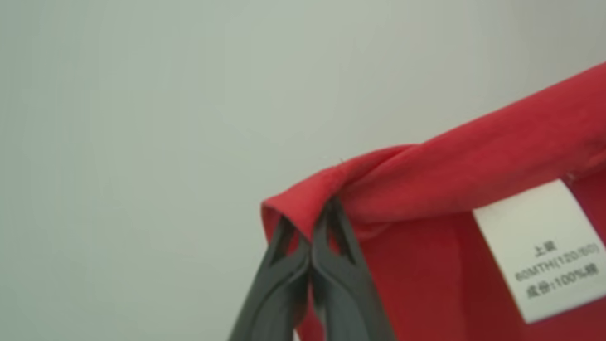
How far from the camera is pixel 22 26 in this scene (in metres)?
0.442

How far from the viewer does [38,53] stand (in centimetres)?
44.6

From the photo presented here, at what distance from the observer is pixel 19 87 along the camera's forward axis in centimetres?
44.5

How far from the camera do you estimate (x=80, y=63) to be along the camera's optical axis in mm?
454

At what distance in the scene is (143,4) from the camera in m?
0.460

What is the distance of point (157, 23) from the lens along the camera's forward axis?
18.18 inches

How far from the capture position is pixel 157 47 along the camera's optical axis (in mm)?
462

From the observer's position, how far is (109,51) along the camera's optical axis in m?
0.458

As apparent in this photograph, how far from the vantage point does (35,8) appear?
44.3cm

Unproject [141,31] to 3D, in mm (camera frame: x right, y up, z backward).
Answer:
(-186, 160, -461)
